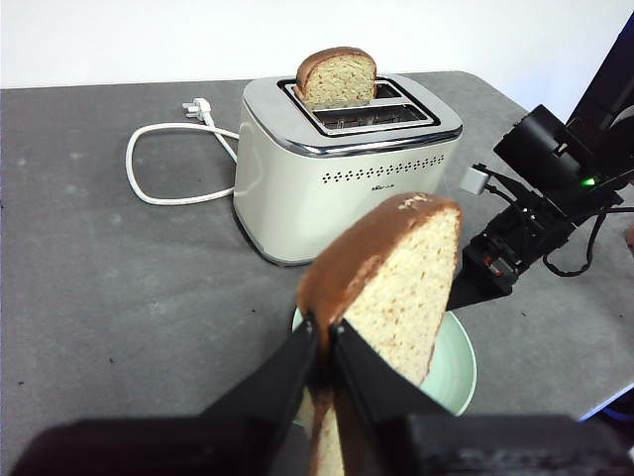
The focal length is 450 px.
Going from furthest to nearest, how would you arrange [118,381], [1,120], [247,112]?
1. [1,120]
2. [247,112]
3. [118,381]

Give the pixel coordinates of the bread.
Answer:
(397, 287)

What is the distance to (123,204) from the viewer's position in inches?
22.91

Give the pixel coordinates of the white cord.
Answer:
[130, 164]

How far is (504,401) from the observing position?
0.49m

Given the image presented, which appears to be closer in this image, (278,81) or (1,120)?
(278,81)

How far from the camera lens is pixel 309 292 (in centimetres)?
13.0

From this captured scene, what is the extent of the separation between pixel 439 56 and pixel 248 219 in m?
0.82

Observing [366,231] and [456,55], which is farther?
[456,55]

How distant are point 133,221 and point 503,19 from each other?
1052 mm

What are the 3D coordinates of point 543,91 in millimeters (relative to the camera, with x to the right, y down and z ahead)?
(706, -473, 1459)

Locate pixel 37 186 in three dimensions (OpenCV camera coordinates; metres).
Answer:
(-0.364, -0.065, 0.573)

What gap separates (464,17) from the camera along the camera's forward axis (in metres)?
1.08

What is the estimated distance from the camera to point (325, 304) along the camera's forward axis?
0.402 feet

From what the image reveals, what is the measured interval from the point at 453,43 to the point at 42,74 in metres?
0.90

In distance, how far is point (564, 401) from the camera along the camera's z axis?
504 mm

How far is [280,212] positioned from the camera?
48.9 centimetres

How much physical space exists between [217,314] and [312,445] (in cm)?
38.9

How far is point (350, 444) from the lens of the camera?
9.6cm
